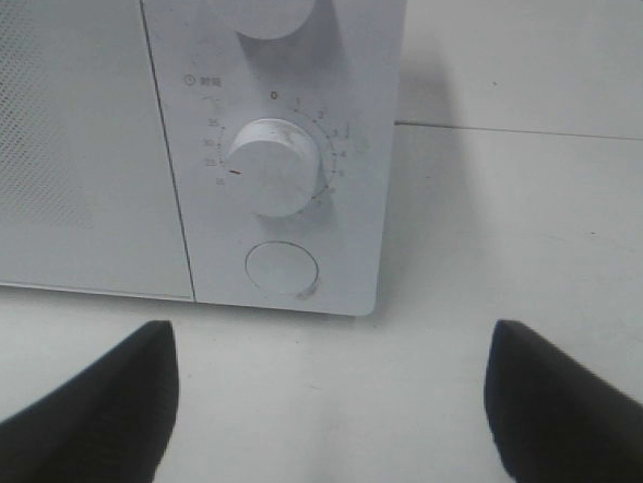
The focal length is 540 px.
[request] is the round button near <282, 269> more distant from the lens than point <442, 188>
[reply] no
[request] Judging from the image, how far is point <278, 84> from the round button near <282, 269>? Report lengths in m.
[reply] ~0.094 m
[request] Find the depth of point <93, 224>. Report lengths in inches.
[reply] ~10.2 in
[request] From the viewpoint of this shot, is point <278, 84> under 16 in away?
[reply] yes
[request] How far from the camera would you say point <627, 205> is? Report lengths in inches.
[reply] ~16.0 in
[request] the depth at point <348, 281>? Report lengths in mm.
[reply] ~266 mm
